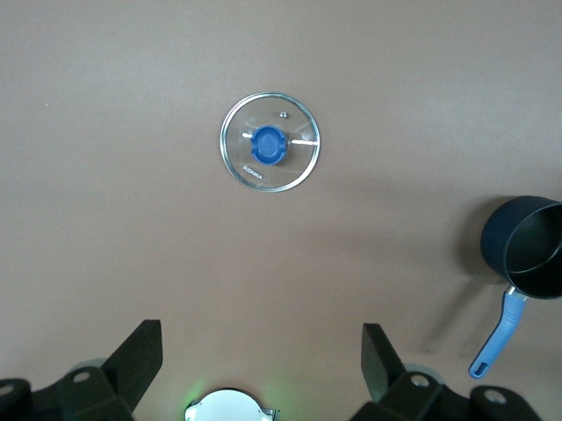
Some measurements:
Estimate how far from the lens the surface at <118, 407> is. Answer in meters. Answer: Approximately 0.084 meters
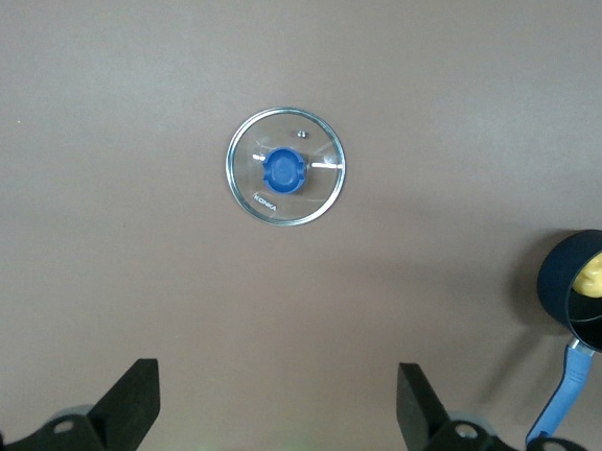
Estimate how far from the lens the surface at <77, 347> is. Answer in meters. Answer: Approximately 0.658 meters
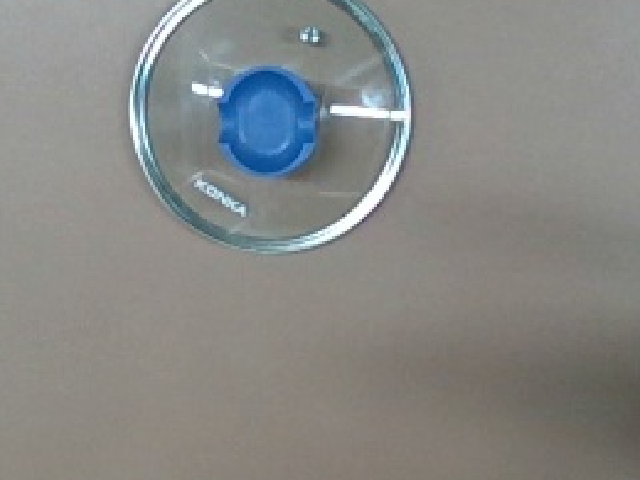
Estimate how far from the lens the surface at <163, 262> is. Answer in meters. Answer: Approximately 0.614 meters
